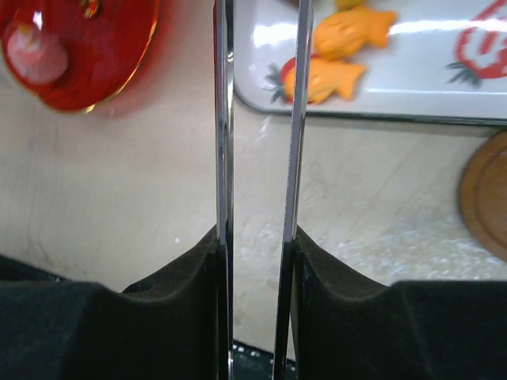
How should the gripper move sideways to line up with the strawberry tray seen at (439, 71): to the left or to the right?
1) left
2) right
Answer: 2) right
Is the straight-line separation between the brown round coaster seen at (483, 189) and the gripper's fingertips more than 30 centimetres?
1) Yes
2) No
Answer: 2) No
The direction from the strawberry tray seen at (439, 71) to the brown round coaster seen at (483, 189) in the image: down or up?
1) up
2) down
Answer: 2) down
